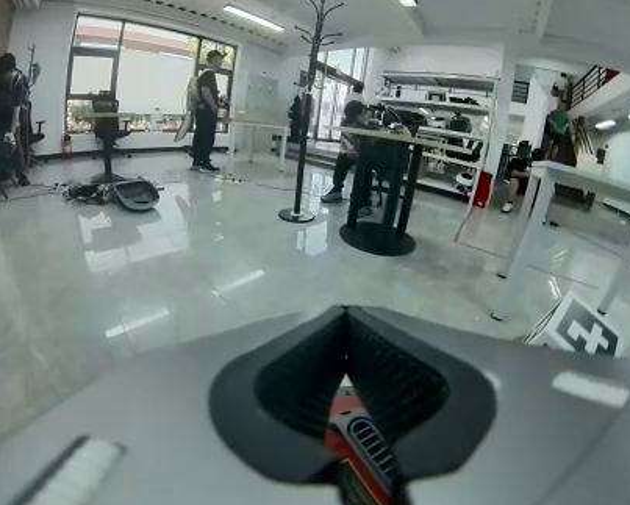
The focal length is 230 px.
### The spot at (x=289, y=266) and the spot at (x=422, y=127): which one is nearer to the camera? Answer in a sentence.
Measured from the camera, the closer of the spot at (x=289, y=266) and the spot at (x=422, y=127) is the spot at (x=289, y=266).

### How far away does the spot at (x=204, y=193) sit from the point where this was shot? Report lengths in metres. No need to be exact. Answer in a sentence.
The camera sees the spot at (x=204, y=193) at a depth of 2.1m.

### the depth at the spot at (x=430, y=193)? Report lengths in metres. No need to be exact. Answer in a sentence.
The spot at (x=430, y=193) has a depth from the camera of 3.2m.

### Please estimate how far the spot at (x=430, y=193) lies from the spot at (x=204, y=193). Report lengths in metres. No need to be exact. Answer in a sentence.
The 3D distance between the spot at (x=430, y=193) and the spot at (x=204, y=193) comes to 3.0m.

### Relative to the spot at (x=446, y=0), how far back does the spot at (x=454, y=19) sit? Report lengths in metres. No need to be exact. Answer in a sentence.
Along the optical axis, the spot at (x=454, y=19) is offset behind the spot at (x=446, y=0) by 0.4m.

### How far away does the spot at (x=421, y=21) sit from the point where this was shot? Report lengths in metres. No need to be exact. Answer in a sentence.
Judging by eye, the spot at (x=421, y=21) is 2.2m from the camera.

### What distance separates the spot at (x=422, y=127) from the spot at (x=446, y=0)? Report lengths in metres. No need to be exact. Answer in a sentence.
The distance separating the spot at (x=422, y=127) and the spot at (x=446, y=0) is roughly 1.8m.

